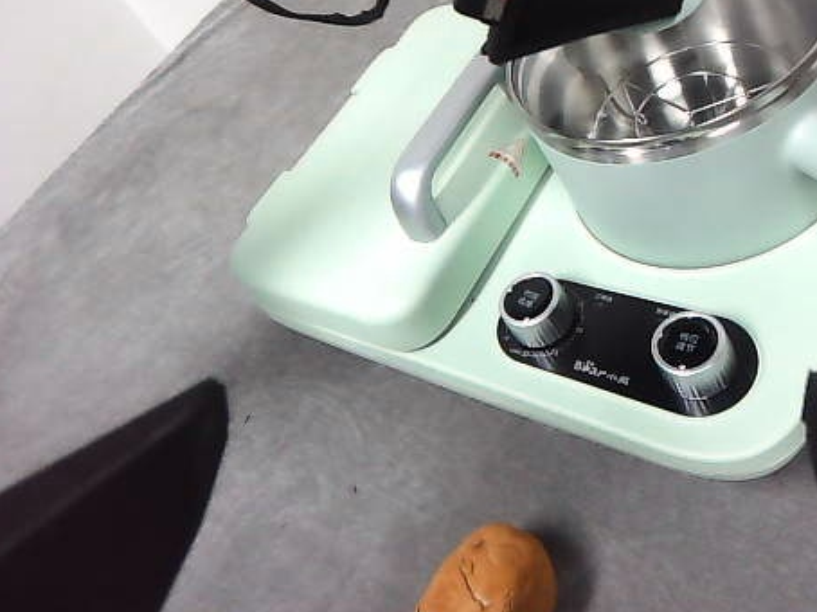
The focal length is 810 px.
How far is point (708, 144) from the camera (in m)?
0.34
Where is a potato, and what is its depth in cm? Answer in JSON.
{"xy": [490, 593], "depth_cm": 34.4}
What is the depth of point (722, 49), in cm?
40.2
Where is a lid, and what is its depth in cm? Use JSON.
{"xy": [650, 92], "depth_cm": 40.6}
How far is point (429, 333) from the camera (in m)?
0.43
